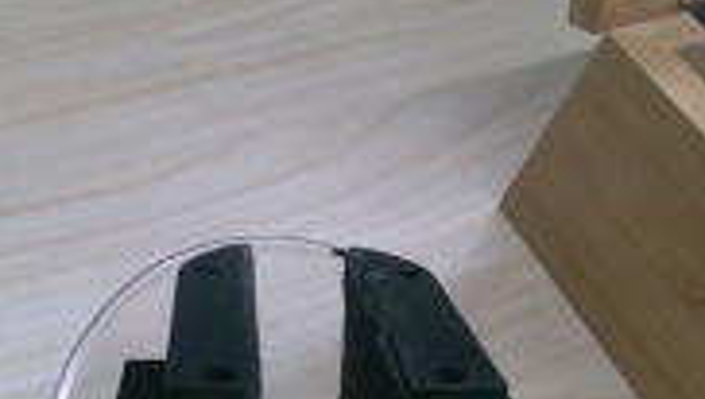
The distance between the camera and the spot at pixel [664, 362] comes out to 244 millimetres.
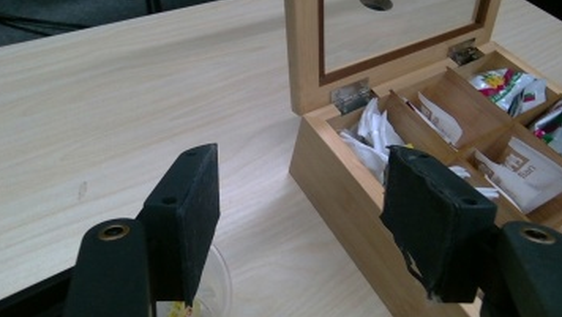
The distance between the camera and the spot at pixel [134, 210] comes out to 274 millimetres.
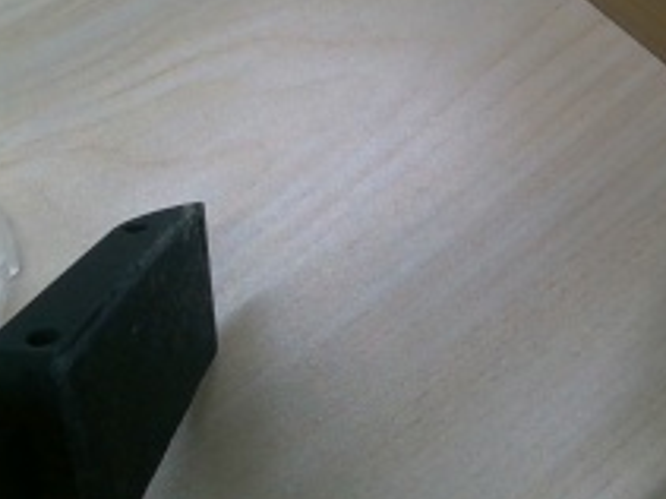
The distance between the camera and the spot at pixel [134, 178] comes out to 124 millimetres.
